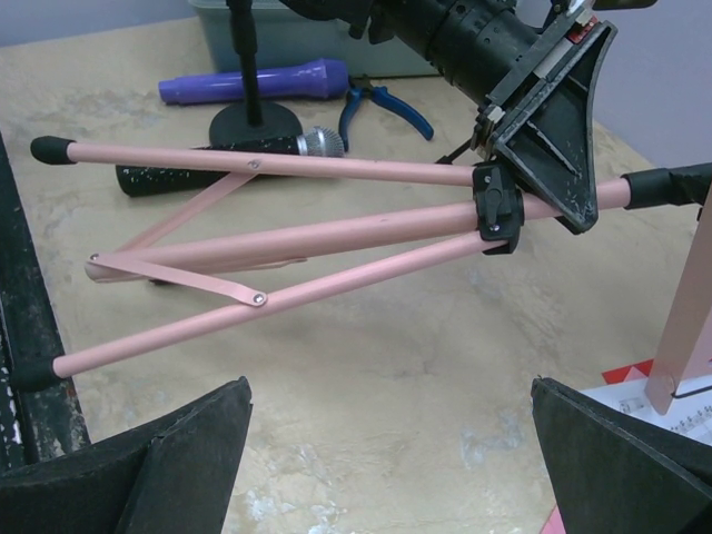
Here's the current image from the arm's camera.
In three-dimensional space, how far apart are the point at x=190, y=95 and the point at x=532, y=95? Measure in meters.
About 0.470 meters apart.

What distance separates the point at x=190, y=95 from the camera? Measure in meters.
The depth is 0.618 meters.

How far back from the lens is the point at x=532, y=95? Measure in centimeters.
I'd say 28.1 centimeters.

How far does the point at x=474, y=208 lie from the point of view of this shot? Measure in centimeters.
About 30.4 centimeters from the camera.

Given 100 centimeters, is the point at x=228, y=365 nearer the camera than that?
Yes.

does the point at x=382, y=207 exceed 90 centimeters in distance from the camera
No.

